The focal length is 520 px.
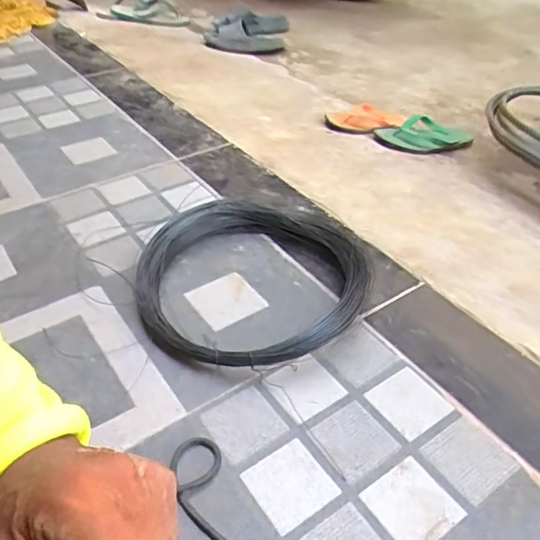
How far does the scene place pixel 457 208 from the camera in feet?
2.89

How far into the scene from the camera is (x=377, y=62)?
1364 millimetres

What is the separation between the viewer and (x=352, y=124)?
1.09m

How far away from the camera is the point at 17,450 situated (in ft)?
0.88

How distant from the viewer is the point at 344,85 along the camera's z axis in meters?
1.31

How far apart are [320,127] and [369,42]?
0.46m

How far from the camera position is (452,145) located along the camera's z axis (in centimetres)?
106.7

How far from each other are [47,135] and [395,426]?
81.6 centimetres

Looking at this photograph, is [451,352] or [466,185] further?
[466,185]

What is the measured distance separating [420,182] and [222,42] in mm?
750

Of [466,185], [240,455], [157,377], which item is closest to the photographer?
[240,455]

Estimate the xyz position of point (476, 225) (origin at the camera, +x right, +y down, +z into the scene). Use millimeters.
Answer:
(331, -72, 839)

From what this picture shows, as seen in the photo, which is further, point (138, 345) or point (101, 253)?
point (101, 253)

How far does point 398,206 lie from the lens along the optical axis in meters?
0.86

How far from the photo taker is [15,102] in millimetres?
1077

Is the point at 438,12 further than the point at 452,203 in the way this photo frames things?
Yes

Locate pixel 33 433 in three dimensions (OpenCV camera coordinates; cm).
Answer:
(-12.5, 8.6, 27.6)

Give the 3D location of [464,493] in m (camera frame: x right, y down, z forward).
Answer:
(0.182, 0.208, 0.488)

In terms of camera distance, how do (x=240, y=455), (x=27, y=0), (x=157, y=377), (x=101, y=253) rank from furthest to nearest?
(x=27, y=0) → (x=101, y=253) → (x=157, y=377) → (x=240, y=455)

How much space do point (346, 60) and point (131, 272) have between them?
0.94 metres

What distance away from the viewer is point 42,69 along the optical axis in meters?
1.18

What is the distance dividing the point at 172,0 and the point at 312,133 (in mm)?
949

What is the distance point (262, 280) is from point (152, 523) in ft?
1.60
